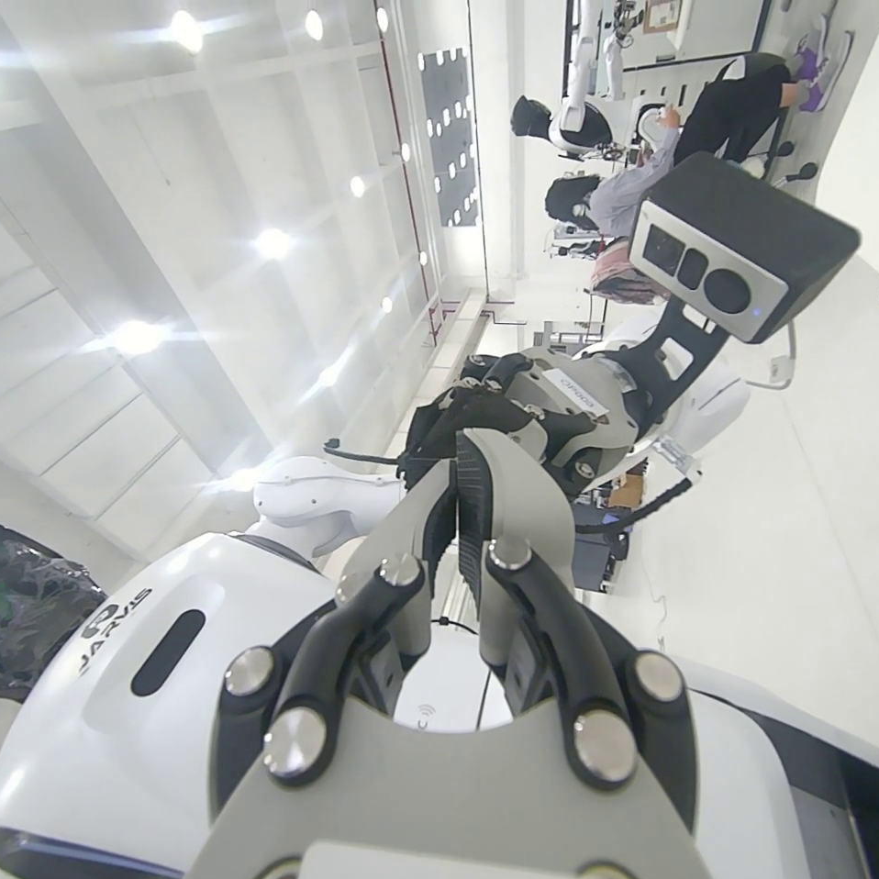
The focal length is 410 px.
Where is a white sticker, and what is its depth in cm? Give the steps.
Location: (573, 392)
Edge pixels: (549, 370), (602, 415)
Apparent span = sqrt((602 - 549)^2 + (415 - 370)^2) = 70 px
Real span: about 3.5 cm
Depth = focal length * real span / apparent span = 410 * 3.5 / 70 = 20.5 cm
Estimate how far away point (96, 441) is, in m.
3.265
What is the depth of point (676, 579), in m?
2.916
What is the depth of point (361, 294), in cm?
543.2
